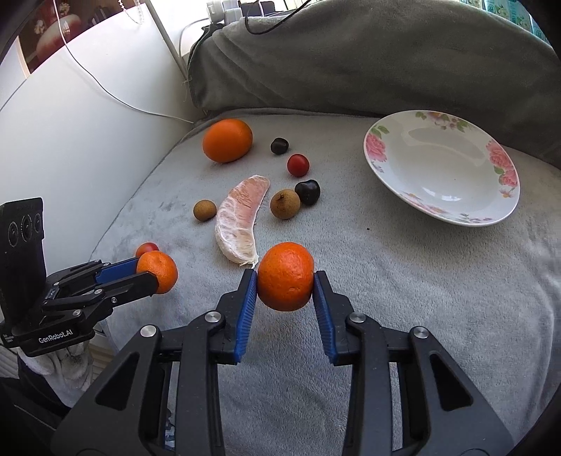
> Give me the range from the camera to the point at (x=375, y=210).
184 millimeters
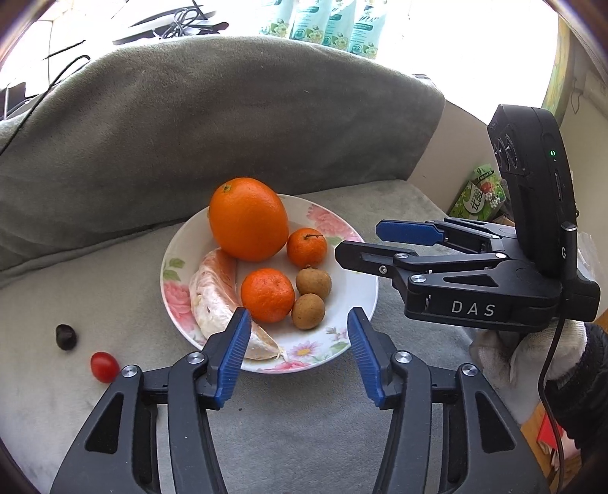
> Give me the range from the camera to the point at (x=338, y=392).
149 millimeters
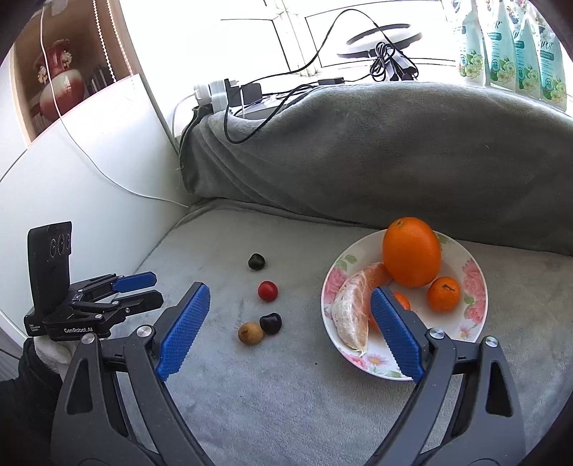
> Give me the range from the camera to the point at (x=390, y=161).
216 millimeters
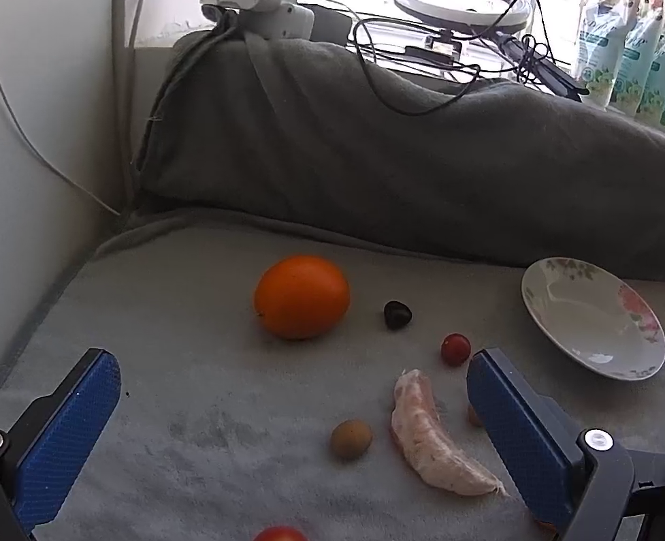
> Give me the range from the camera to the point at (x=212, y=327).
323 millimeters
